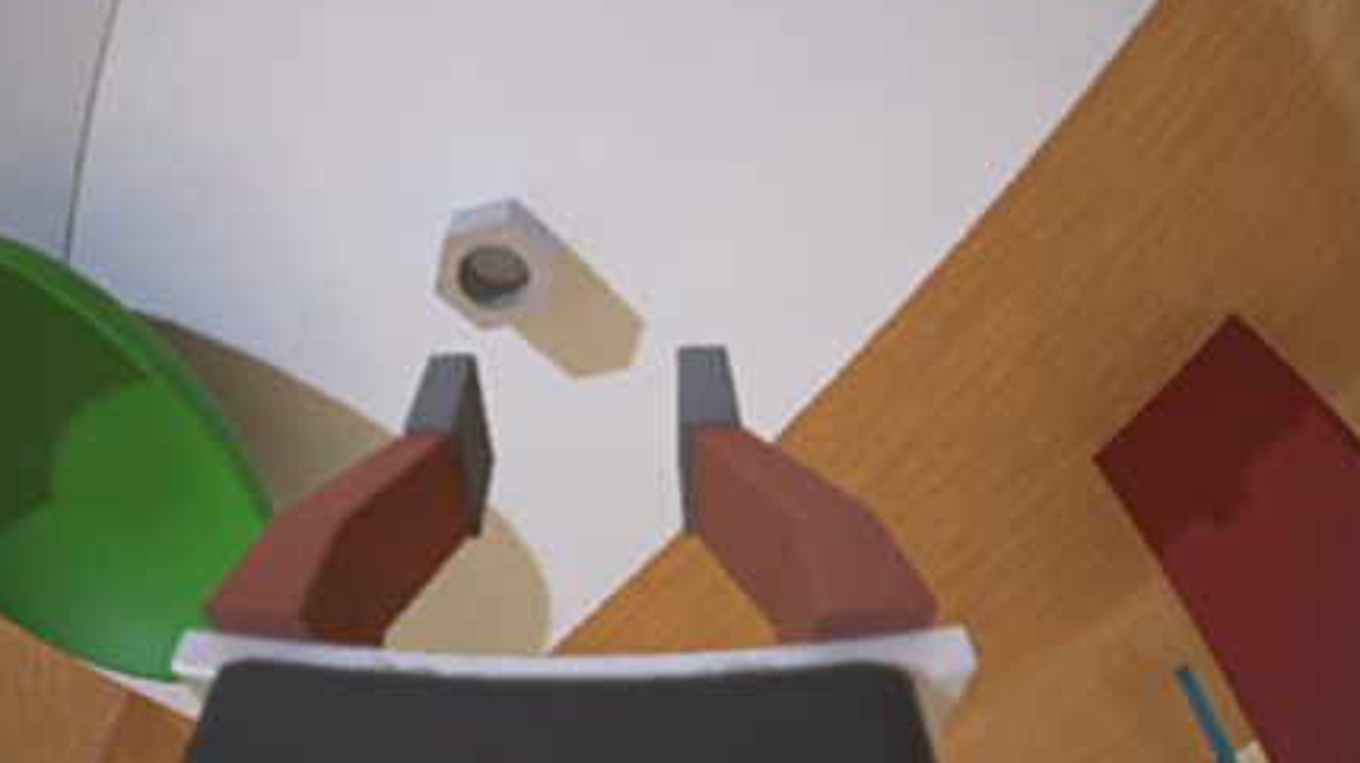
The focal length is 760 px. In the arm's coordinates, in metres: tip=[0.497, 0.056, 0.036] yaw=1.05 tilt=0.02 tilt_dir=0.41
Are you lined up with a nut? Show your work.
Nut: at (484, 290)
Where the gripper would land: (589, 229)
Error right in the image ≈ -0.026 m
Error up in the image ≈ -0.011 m
Image right, in the arm's axes = (cos(yaw), sin(yaw)) = (cos(1.05), sin(1.05)) = (0.498, 0.867)
Image up, in the arm's axes = (-sin(yaw), cos(yaw)) = (-0.867, 0.498)
Move = error right × image right + error up × image up = -0.026 × (0.498, 0.867) + (-0.011) × (-0.867, 0.498) = (-0.003, -0.028) m
New position = tip + move = (0.497, 0.056) + (-0.003, -0.028) = (0.494, 0.028) m
Distance to move = √((-0.003)² + (-0.028)²) = 0.028 m
Lined up (within 0.02 m)? 0.028 ≥ 0.02, so no
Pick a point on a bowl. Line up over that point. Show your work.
Bowl: at (36, 440)
Where the gripper would land: (589, 229)
Error right in the image ≈ -0.199 m
Error up in the image ≈ -0.061 m
Image right, in the arm's axes = (cos(yaw), sin(yaw)) = (cos(1.05), sin(1.05)) = (0.498, 0.867)
Image up, in the arm's axes = (-sin(yaw), cos(yaw)) = (-0.867, 0.498)
Move = error right × image right + error up × image up = -0.199 × (0.498, 0.867) + (-0.061) × (-0.867, 0.498) = (-0.046, -0.203) m
New position = tip + move = (0.497, 0.056) + (-0.046, -0.203) = (0.451, -0.147) m
Distance to move = √((-0.046)² + (-0.203)²) = 0.208 m
Lined up to begin with (within 0.02 m)? 0.208 ≥ 0.02, so no
